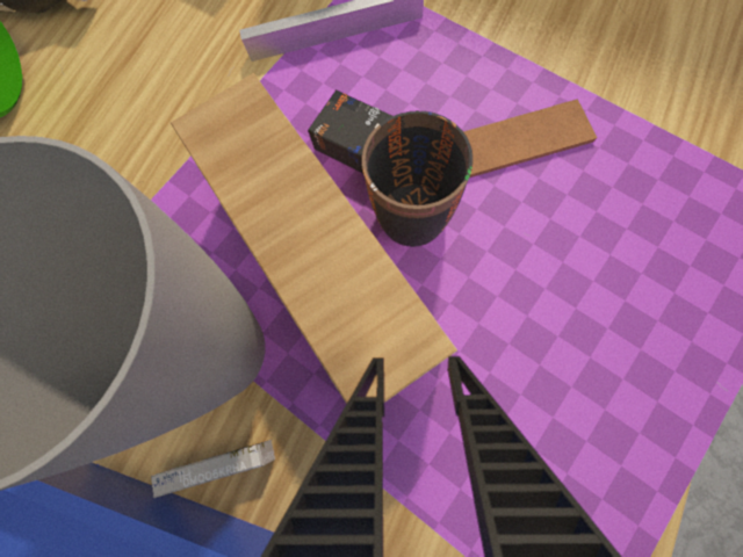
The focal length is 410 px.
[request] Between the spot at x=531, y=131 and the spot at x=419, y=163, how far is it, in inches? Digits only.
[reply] 3
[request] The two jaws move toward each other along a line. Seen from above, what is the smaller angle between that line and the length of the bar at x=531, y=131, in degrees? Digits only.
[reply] 15
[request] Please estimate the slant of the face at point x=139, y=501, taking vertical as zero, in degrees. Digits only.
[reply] 0
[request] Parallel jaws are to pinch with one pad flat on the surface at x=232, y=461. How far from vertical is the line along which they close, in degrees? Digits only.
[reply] 1
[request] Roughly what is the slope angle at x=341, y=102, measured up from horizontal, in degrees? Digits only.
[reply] 0
